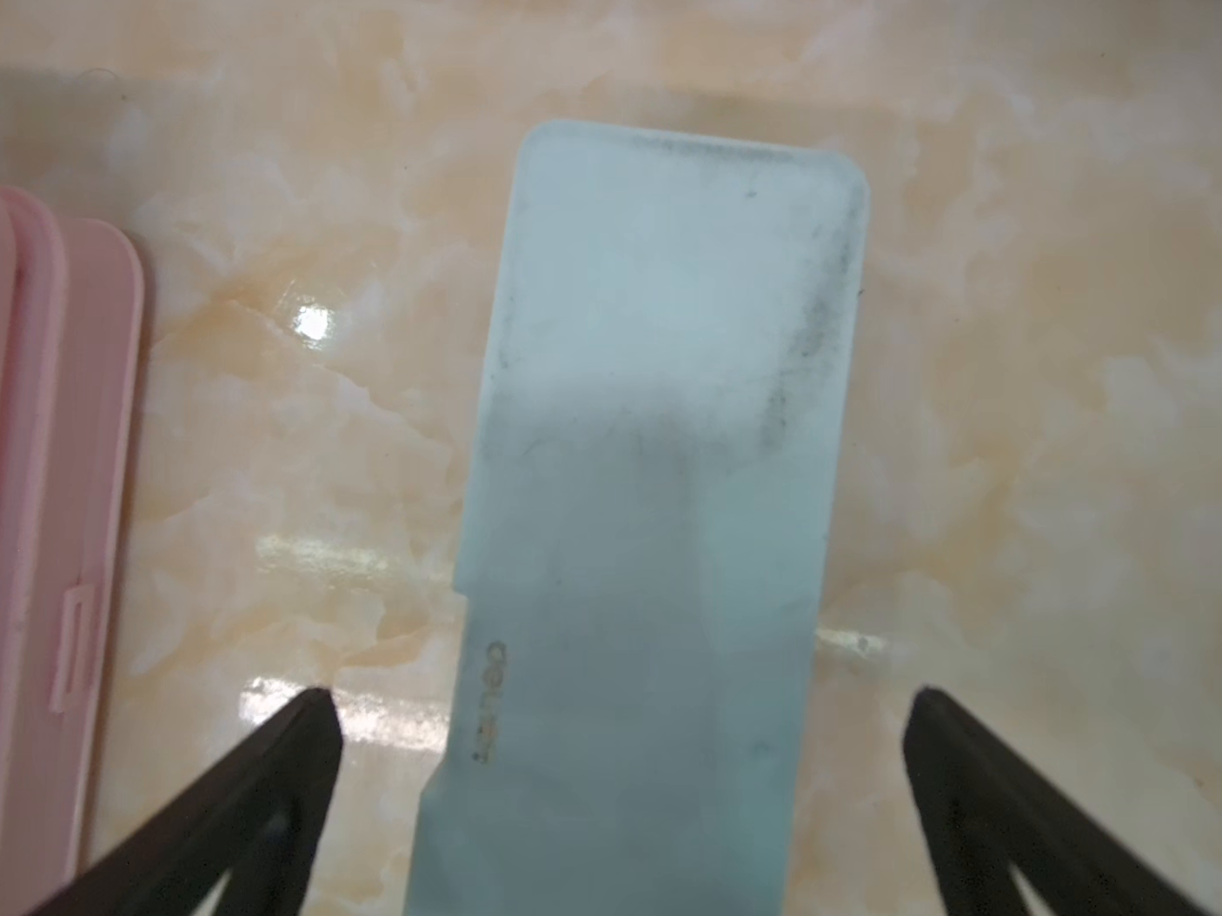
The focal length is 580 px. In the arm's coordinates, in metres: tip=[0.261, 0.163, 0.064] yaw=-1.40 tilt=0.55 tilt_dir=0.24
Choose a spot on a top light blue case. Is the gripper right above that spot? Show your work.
Top light blue case: at (667, 442)
Spot straight below the gripper: (630, 723)
Gap right in the picture ≈ 0.007 m
Gap up in the picture ≈ 0.045 m
Picture right, in the arm's axes = (cos(yaw), sin(yaw)) = (cos(-1.40), sin(-1.40)) = (0.170, -0.985)
Picture up, in the arm's axes = (-sin(yaw), cos(yaw)) = (0.985, 0.170)
Move = gap right × picture right + gap up × picture up = 0.007 × (0.170, -0.985) + 0.045 × (0.985, 0.170) = (0.046, 0.001) m
Target = tip + move = (0.261, 0.163) + (0.046, 0.001) = (0.307, 0.164) m
Length of the move = √(0.046² + 0.001²) = 0.046 m
Lined up (within 0.02 m)? 0.046 ≥ 0.02, so no
